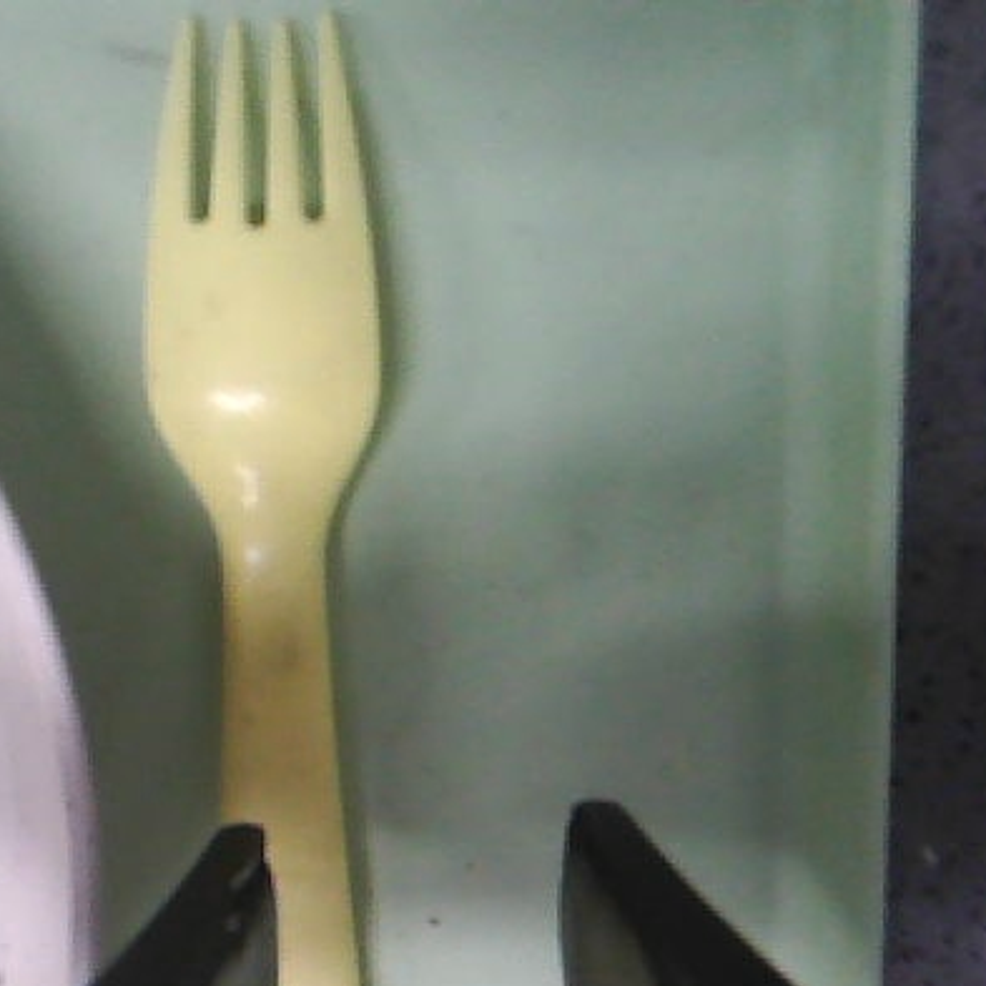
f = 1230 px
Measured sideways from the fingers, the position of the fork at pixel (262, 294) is 2 centimetres to the left.
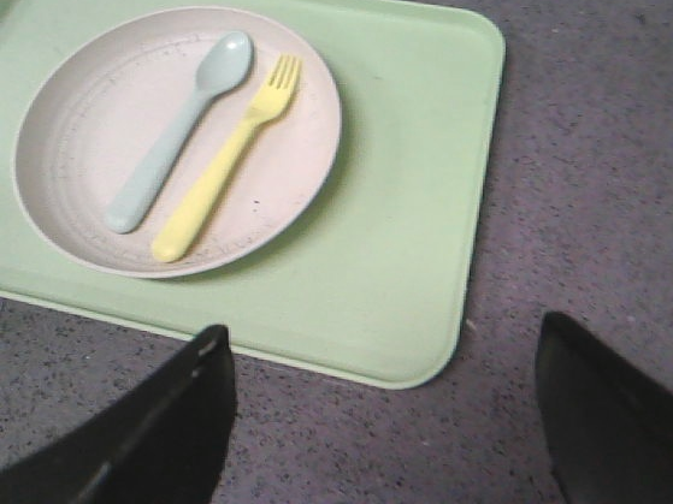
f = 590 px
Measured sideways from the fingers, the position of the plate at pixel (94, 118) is 19 centimetres to the left.
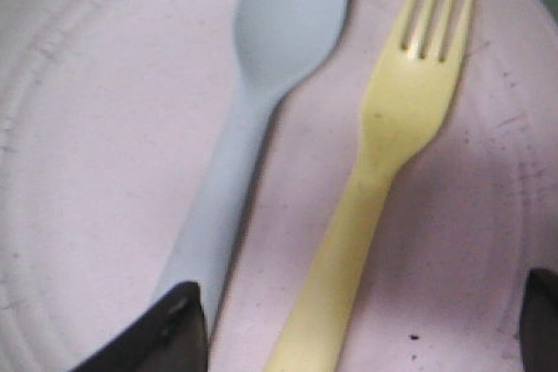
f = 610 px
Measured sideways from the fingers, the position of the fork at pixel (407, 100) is 1 centimetre to the right.
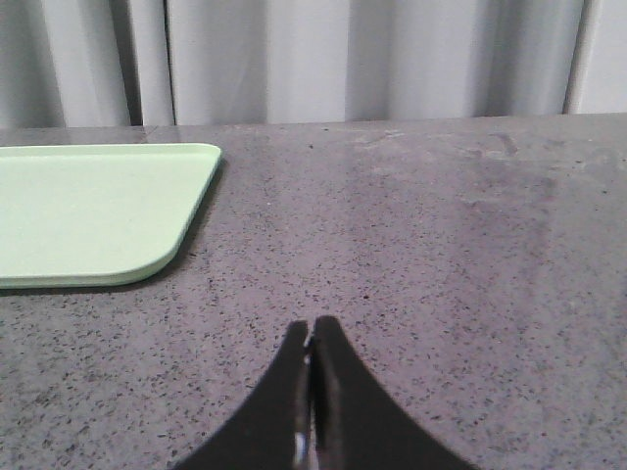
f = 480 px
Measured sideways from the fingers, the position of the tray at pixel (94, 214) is 18 centimetres to the left.
